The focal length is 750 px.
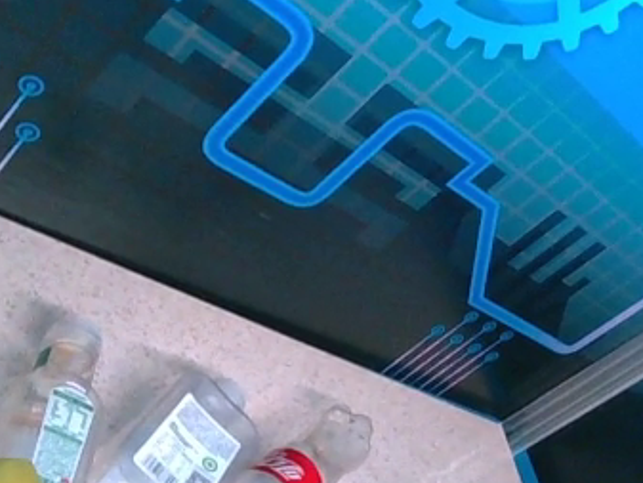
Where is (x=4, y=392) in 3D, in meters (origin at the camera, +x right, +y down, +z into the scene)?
(-0.219, 0.105, 0.543)

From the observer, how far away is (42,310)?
611 mm

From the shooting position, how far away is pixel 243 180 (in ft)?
2.17

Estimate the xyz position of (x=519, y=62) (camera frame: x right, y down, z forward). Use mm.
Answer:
(169, -153, 617)

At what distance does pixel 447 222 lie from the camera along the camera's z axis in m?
0.75

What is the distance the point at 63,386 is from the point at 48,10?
255 mm

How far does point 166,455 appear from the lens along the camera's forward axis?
540 millimetres

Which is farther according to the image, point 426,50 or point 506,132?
point 506,132

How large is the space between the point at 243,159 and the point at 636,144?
38.4cm

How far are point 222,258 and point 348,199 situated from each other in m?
0.13

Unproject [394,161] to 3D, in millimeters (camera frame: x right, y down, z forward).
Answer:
(67, -73, 675)

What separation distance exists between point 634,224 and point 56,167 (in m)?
0.59

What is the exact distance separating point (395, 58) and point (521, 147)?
0.17 meters

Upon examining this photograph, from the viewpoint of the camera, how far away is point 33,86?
1.857 ft

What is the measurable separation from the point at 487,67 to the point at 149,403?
39.6 cm

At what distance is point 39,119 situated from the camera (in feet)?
1.93

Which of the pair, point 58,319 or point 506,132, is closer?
point 58,319

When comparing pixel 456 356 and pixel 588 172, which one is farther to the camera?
pixel 456 356

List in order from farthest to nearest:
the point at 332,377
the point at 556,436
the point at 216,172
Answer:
the point at 556,436 > the point at 332,377 > the point at 216,172

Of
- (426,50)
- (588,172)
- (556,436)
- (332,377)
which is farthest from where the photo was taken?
(556,436)

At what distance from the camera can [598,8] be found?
0.59 metres

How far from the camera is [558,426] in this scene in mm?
1026

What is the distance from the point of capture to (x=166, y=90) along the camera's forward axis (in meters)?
0.59
